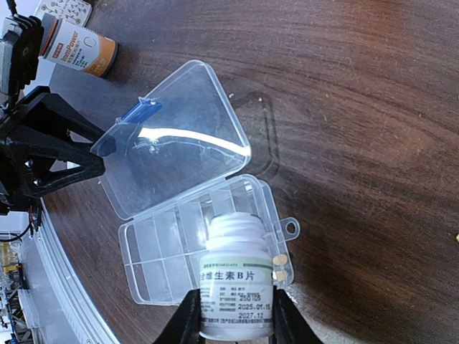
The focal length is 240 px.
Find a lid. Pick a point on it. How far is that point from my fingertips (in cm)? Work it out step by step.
Where the fingertips would meet: at (236, 300), depth: about 9.2 cm
Lid: at (181, 140), depth: about 14.9 cm
Ahead = object depth - fingertip depth = 14.9 - 9.2 = 5.7 cm
Right of the fingertips: about -3.4 cm
Down from the fingertips: about -7.3 cm
Total distance = sqrt(ahead^2 + right^2 + down^2) = sqrt(5.7^2 + (-3.4)^2 + (-7.3)^2) = 9.9 cm
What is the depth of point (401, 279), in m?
0.086
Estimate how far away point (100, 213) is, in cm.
23.4
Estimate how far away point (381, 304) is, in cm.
8.9
